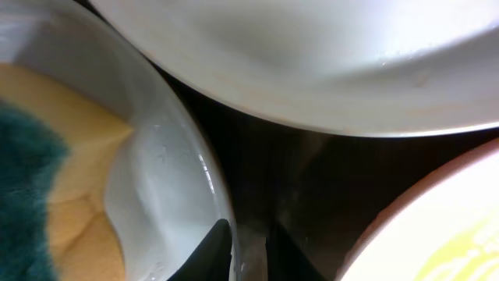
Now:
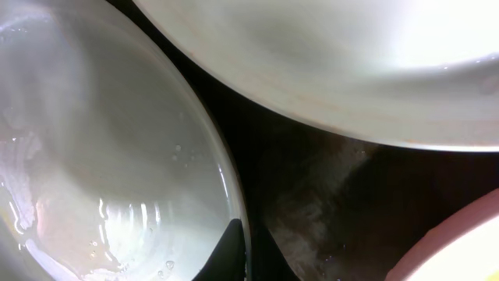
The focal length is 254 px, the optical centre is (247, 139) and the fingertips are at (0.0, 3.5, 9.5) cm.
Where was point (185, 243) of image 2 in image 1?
[174, 241]
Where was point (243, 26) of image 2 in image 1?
[209, 26]
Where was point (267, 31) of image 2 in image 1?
[234, 31]
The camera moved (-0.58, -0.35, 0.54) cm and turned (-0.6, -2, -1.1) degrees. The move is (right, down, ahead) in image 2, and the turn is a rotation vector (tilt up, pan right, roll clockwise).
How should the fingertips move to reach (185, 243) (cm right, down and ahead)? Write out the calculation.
Match in image 1: (174, 241)
Lens distortion: small
Corrected for the turn = (174, 241) rotated by (0.6, 2, 1.1) degrees = (182, 236)
Parallax in y = 236 − 243 = -7 px, too small to triangulate
Depth ≈ 11.0 cm
Right of the camera = (x − centre x) × depth / focal length = (185 − 247) × 11.0 / 254 = -2.7 cm
Down from the camera = (y − centre y) × depth / focal length = (243 − 139) × 11.0 / 254 = 4.5 cm
From the fingertips = (right, down, depth) − fingertips = (-2.7, 4.5, 11.0) − (0.0, 3.5, 9.5) = (-2.7, 1.0, 1.5) cm
Is that point where the fingertips would close? maybe
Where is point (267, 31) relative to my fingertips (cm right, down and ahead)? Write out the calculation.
Match in image 1: (234, 31)
Lens distortion: small
Corrected for the turn = (234, 31) rotated by (0.6, 2, 1.1) degrees = (245, 28)
Parallax in x = 245 − 267 = -22 px
Pixels from centre = 245 − 247 = -2 px
Depth = (focal length × move right − pixels from centre × move ahead) / parallax = (254 × (-0.58) − (-2) × 0.54) / (-22) = (-147.32 − (-1.08)) / (-22) = -146.24 / (-22) = 6.6 cm
Right of the camera = (x − centre x) × depth / focal length = (267 − 247) × 6.6 / 254 = 0.5 cm
Down from the camera = (y − centre y) × depth / focal length = (31 − 139) × 6.6 / 254 = -2.8 cm
From the fingertips = (right, down, depth) − fingertips = (0.5, -2.8, 6.6) − (0.0, 3.5, 9.5) = (0.5, -6.3, -2.9) cm
Is that point where the fingertips would close? no
